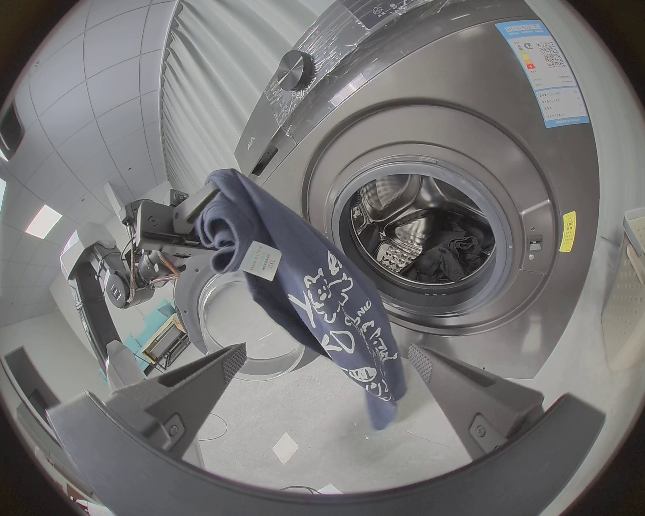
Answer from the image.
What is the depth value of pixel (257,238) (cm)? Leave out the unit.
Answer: 13.3
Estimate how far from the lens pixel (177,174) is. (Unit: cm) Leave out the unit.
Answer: 238.0
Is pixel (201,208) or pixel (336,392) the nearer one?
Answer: pixel (201,208)
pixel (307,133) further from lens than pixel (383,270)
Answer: Nope.
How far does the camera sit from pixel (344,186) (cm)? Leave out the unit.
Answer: 27.1
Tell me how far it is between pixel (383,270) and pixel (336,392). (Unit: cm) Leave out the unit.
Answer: 52.8
